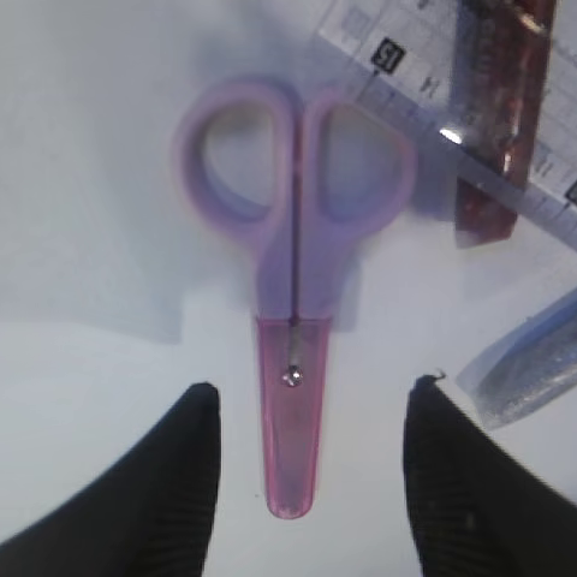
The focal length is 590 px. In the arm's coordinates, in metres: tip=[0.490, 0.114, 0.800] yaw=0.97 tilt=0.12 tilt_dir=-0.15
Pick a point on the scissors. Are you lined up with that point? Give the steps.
Scissors: pixel (292, 301)
Spot straight below the gripper: (307, 342)
Offset right in the image ≈ -0.003 m
Offset up in the image ≈ 0.012 m
Image right, in the arm's axes = (cos(yaw), sin(yaw)) = (cos(0.97), sin(0.97)) = (0.565, 0.825)
Image up, in the arm's axes = (-sin(yaw), cos(yaw)) = (-0.825, 0.565)
Move = offset right × image right + offset up × image up = -0.003 × (0.565, 0.825) + 0.012 × (-0.825, 0.565) = (-0.012, 0.004) m
New position = tip + move = (0.490, 0.114) + (-0.012, 0.004) = (0.478, 0.118) m
Length of the move = √((-0.012)² + 0.004²) = 0.013 m
Lined up (within 0.02 m)? 0.013 < 0.02, so yes
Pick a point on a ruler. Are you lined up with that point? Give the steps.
Ruler: pixel (494, 134)
Spot straight below the gripper: (307, 342)
Offset right in the image ≈ 0.036 m
Offset up in the image ≈ 0.054 m
Image right, in the arm's axes = (cos(yaw), sin(yaw)) = (cos(0.97), sin(0.97)) = (0.565, 0.825)
Image up, in the arm's axes = (-sin(yaw), cos(yaw)) = (-0.825, 0.565)
Move = offset right × image right + offset up × image up = 0.036 × (0.565, 0.825) + 0.054 × (-0.825, 0.565) = (-0.024, 0.060) m
New position = tip + move = (0.490, 0.114) + (-0.024, 0.060) = (0.466, 0.174) m
Length of the move = √((-0.024)² + 0.060²) = 0.065 m
Lined up (within 0.02 m)? 0.065 ≥ 0.02, so no
